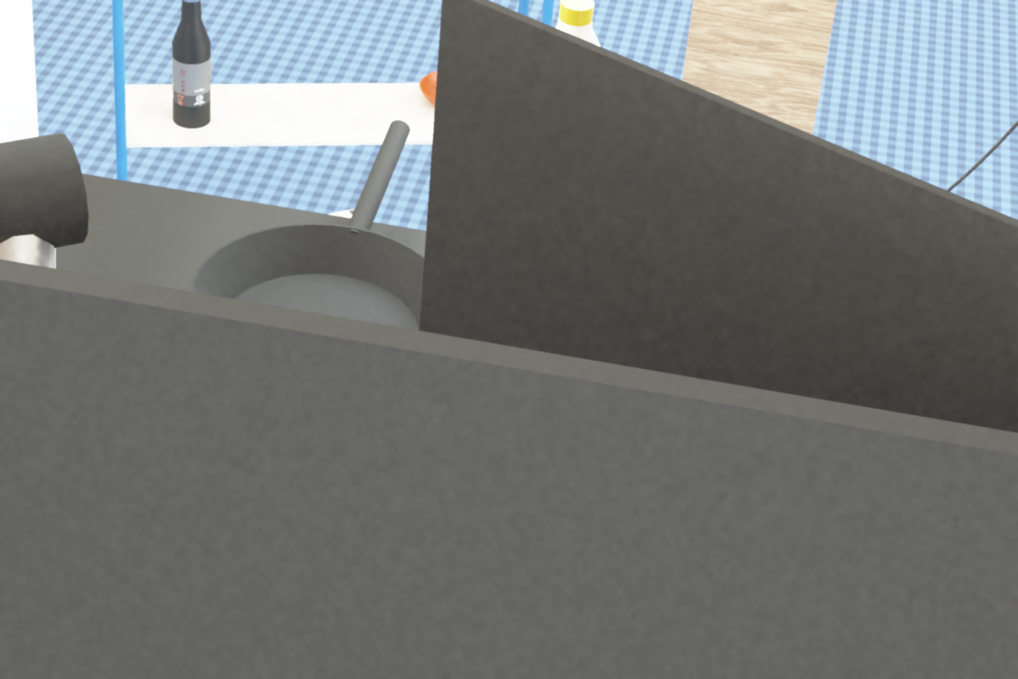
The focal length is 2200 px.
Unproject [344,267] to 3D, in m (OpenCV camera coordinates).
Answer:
(-0.159, -0.070, 2.128)

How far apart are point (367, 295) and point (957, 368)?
81.9cm

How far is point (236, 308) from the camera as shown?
1.253m

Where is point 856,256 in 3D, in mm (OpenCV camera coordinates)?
(224, -54, 1417)

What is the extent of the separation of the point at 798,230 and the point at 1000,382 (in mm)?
164

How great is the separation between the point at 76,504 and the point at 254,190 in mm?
2599

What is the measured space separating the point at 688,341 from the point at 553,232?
0.416 ft

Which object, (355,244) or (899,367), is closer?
(899,367)

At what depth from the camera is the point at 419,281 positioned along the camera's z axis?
2.089m

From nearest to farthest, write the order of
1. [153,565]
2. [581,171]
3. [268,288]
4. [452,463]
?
[452,463] < [153,565] < [581,171] < [268,288]

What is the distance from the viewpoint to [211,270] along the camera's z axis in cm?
206.1

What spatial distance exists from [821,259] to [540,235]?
234mm

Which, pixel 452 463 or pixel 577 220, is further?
pixel 577 220

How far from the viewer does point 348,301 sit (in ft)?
6.870

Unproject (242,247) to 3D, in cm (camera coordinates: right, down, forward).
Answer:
(-25.5, -8.8, 209.5)

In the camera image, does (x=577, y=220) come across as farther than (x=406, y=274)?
No

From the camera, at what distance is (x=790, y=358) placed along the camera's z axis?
4.881 feet

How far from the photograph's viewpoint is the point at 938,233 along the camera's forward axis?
1370mm

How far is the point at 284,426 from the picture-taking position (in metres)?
1.280

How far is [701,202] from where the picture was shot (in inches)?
58.12

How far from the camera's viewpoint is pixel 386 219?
12.681 ft

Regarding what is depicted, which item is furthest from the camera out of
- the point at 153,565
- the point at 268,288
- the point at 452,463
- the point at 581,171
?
the point at 268,288

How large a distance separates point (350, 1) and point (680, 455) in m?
3.408
